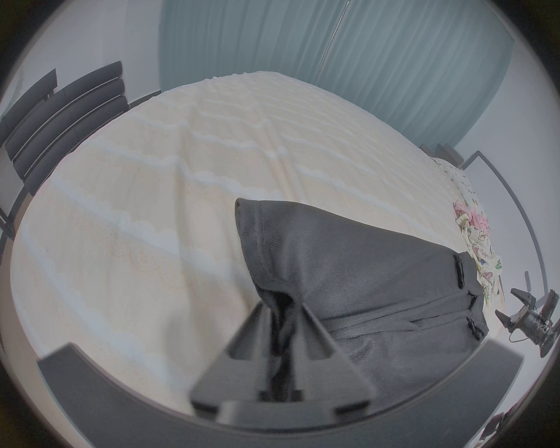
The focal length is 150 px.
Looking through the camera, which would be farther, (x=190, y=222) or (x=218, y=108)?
(x=218, y=108)

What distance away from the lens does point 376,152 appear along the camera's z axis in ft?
1.049

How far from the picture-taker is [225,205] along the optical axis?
0.127 m

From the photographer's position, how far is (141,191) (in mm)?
109

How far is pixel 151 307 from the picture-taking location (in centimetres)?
7.0

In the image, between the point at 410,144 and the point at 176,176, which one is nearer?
the point at 176,176

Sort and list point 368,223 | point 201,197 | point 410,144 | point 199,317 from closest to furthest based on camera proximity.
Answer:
point 199,317 < point 201,197 < point 368,223 < point 410,144

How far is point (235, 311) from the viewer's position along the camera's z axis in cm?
8.5

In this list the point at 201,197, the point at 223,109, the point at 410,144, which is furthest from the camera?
the point at 410,144

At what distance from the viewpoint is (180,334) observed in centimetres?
6.8

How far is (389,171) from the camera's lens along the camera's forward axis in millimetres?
282

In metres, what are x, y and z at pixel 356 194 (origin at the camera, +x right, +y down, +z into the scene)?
(0.105, -0.041, 0.190)

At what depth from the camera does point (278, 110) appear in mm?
286

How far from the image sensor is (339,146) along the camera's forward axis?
0.255 m

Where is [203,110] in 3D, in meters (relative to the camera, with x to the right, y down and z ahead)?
(-0.138, -0.207, 0.218)

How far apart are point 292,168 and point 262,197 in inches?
2.17

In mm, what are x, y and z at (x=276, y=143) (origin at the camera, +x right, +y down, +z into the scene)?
(-3, -110, 192)

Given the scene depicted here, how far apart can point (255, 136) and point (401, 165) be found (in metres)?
0.429

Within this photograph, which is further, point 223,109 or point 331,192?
point 223,109

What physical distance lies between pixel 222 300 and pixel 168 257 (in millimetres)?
48

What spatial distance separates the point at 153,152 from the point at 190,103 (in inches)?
6.53

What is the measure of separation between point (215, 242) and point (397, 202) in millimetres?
282

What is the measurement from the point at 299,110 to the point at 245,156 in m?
0.271
